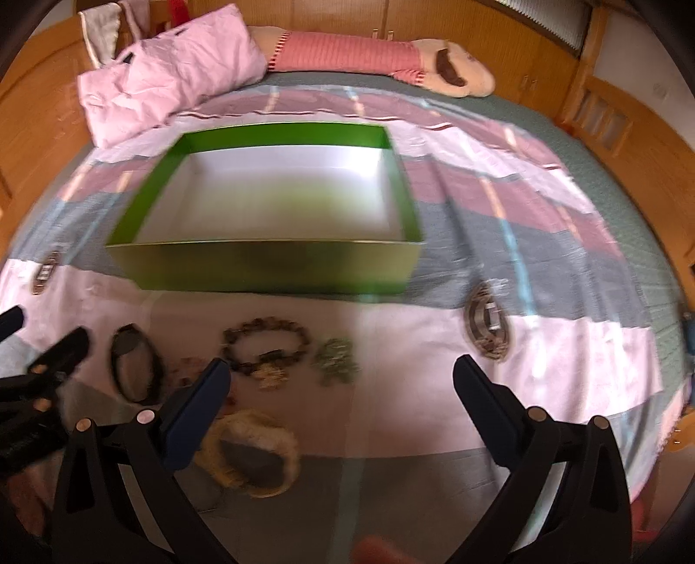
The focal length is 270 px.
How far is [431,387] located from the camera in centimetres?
19.8

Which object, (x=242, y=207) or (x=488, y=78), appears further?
(x=488, y=78)

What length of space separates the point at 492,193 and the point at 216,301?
40.9 cm

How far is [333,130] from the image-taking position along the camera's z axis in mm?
297

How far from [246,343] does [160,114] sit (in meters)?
0.626

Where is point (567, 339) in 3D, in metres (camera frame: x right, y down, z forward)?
(0.262, 0.066, 0.225)

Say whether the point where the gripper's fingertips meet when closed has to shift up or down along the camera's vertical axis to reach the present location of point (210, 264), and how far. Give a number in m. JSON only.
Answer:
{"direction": "up", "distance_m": 0.051}

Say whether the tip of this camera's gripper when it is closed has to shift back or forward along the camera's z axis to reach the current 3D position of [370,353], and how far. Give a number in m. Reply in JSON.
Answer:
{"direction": "forward", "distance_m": 0.082}

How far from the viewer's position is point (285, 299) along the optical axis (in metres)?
0.231

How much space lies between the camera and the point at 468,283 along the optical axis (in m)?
0.247

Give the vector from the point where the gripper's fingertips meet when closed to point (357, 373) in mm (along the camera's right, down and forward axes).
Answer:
(10, 34, 72)

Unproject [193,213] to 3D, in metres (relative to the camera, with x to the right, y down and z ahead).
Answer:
(-0.184, -0.086, 0.285)

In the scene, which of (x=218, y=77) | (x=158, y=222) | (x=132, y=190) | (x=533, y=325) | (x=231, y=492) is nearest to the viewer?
(x=231, y=492)

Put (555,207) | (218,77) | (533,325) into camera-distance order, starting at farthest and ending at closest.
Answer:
(218,77) > (555,207) > (533,325)

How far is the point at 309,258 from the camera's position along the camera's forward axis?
0.639ft

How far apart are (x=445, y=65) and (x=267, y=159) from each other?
30.95 inches

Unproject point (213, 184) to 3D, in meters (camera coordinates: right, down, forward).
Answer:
(-0.176, -0.134, 0.316)

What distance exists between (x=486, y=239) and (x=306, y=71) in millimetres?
868

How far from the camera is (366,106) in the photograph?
0.509 metres

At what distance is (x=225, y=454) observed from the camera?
0.511 feet

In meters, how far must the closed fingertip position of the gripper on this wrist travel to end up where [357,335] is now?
0.090

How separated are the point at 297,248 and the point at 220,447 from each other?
0.162 meters

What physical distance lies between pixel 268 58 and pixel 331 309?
917 mm

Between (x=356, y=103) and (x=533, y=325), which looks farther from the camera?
(x=356, y=103)

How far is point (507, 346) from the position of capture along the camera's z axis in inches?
8.56

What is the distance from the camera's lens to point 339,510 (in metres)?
0.141

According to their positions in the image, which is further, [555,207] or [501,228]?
[555,207]
